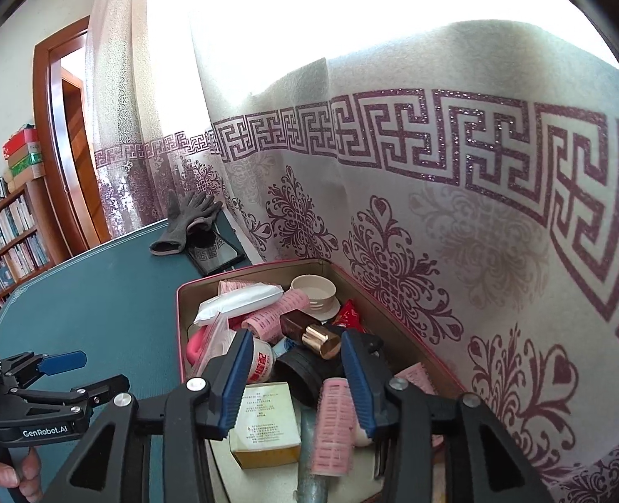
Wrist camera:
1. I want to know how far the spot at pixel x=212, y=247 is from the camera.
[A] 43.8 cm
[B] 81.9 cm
A
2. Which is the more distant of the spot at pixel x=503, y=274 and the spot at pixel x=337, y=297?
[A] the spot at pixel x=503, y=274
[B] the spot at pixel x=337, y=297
B
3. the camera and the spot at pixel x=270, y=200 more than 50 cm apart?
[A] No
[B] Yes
A
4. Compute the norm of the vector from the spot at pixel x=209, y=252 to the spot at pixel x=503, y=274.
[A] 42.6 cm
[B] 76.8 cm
A
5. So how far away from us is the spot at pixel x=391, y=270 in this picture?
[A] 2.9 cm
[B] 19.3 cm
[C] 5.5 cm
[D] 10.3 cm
B
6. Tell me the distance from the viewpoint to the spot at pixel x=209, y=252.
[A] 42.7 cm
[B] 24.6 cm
A
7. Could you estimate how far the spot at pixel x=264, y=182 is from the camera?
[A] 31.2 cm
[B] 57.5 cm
A
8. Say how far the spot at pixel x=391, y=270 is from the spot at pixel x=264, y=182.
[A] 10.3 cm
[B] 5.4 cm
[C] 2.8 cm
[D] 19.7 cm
D
